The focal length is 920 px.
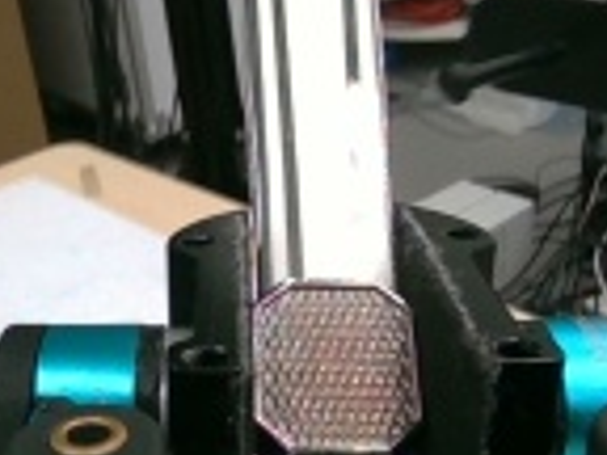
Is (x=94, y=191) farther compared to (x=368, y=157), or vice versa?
(x=94, y=191)

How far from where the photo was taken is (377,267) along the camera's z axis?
0.335ft

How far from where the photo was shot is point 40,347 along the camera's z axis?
8.1 cm

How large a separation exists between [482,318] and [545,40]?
0.153m

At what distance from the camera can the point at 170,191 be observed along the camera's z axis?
681 millimetres

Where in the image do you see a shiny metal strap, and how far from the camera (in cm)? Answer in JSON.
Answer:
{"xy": [314, 111], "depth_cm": 11.1}

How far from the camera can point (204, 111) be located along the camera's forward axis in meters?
1.563

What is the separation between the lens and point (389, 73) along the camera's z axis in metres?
3.021

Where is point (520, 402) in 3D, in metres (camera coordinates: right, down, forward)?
(0.018, 0.015, 0.078)

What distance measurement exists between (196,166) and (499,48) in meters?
1.404

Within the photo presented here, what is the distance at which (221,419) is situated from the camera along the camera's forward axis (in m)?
0.078

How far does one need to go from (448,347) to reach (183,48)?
4.885 ft

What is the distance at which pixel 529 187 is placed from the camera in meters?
2.177

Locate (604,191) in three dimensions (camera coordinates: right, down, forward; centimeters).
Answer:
(54.0, -6.4, 171.0)

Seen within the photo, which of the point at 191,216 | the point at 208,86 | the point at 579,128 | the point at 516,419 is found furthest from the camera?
the point at 579,128

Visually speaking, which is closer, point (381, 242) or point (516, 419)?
point (516, 419)

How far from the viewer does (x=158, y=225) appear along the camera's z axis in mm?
632

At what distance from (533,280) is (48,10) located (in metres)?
1.516
